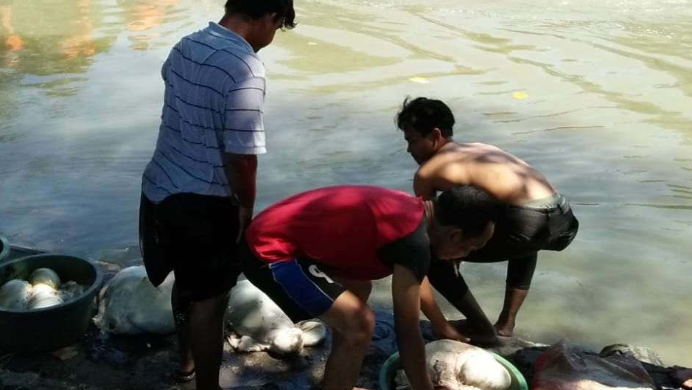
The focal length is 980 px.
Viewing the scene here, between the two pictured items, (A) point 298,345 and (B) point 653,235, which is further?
(B) point 653,235

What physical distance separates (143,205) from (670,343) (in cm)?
277

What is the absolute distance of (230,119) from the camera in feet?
10.9

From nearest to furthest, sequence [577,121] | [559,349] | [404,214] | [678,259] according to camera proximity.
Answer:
[404,214] → [559,349] → [678,259] → [577,121]

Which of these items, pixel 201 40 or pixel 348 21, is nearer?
pixel 201 40

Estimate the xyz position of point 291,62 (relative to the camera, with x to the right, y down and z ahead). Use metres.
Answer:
(-0.54, -1.31, 9.61)

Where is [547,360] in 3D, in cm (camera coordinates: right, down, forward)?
(80, 66, 395)

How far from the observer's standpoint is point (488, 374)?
144 inches

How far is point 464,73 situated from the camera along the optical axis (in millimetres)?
9138

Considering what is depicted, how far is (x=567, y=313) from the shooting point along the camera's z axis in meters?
5.22

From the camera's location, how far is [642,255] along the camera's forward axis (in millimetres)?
5776

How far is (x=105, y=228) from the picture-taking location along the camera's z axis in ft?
20.3

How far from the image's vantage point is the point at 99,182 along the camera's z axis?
689 centimetres

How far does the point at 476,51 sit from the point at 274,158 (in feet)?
11.0

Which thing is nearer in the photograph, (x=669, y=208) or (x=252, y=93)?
(x=252, y=93)

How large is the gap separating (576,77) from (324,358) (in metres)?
5.32

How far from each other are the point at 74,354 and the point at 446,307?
1.97 meters

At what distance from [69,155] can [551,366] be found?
15.2 feet

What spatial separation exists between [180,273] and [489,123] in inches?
184

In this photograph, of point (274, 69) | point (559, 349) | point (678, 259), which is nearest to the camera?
point (559, 349)

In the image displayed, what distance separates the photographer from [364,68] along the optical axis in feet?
30.7

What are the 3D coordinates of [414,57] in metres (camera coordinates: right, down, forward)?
(0.68, -1.36, 9.64)

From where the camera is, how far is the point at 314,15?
11204mm
